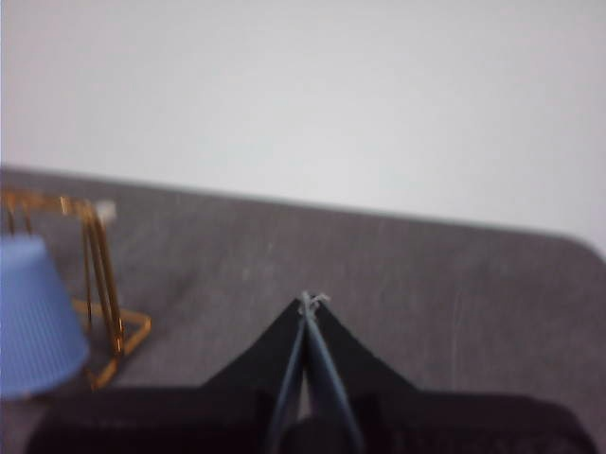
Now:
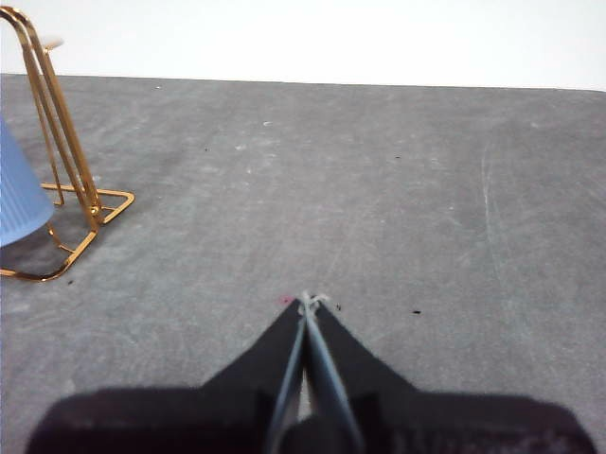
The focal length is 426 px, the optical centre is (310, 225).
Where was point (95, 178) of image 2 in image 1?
[120, 301]
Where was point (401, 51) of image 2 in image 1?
[392, 184]
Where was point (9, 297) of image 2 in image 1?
hidden
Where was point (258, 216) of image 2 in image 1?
hidden
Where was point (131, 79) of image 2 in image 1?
[153, 186]
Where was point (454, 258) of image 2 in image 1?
hidden
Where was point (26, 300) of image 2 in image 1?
hidden
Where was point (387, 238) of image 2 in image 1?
hidden
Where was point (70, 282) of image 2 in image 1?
hidden
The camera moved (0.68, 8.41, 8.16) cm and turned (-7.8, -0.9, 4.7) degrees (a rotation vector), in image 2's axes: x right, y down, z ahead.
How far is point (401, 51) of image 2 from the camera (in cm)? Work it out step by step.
Same point in image 1: (392, 184)
Lens distortion: small
Corrected for the turn = (392, 184) rotated by (7.8, 0.9, -4.7) degrees = (395, 117)
Disparity in y = 117 - 51 = 66 px
Pixels from centre = 117 - 225 = -108 px
Depth = (focal length * move down - pixels from centre * move ahead) / disparity = (426 * 8.41 - (-108) * 8.16) / 66 = (3582.66 - (-881.28)) / 66 = 4463.94 / 66 = 67.6 cm
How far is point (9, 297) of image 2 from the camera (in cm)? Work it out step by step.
Same point in image 1: hidden, so can't triangulate
Depth by eye ≈ 29.4 cm
